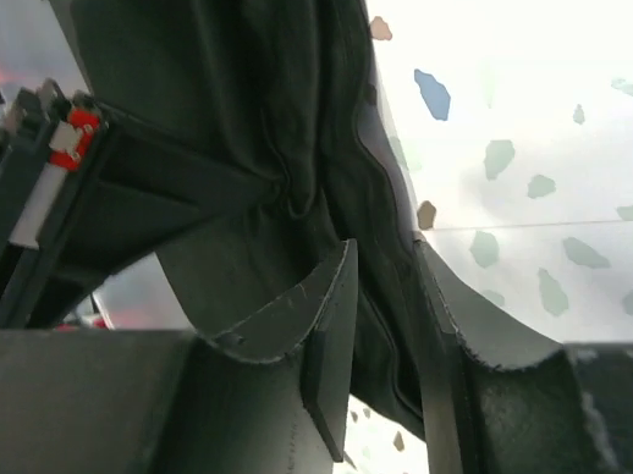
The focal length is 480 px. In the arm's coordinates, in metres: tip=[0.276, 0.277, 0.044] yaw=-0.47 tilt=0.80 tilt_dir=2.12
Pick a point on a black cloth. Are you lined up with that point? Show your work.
Black cloth: pixel (232, 45)
Spot straight below the gripper: (450, 208)
Error right in the image ≈ -0.110 m
Error up in the image ≈ 0.045 m
Image right, in the arm's axes = (cos(yaw), sin(yaw)) = (cos(-0.47), sin(-0.47)) = (0.892, -0.453)
Image up, in the arm's axes = (-sin(yaw), cos(yaw)) = (0.453, 0.892)
Move = error right × image right + error up × image up = -0.110 × (0.892, -0.453) + 0.045 × (0.453, 0.892) = (-0.078, 0.090) m
New position = tip + move = (0.276, 0.277) + (-0.078, 0.090) = (0.198, 0.367) m
Distance to move = √((-0.078)² + 0.090²) = 0.119 m
Lined up (within 0.02 m)? 0.119 ≥ 0.02, so no
